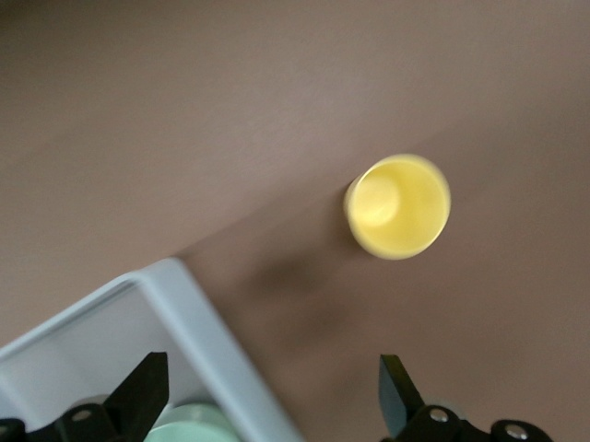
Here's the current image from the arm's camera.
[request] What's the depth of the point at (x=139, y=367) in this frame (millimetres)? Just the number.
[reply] 132
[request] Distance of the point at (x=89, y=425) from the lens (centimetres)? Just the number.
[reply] 9.8
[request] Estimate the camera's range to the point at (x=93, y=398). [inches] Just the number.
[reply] 14.1
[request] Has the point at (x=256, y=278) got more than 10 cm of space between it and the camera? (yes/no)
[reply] Yes
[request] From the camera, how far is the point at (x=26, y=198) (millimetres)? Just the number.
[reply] 335
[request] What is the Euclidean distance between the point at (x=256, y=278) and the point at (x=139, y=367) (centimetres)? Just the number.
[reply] 22.7
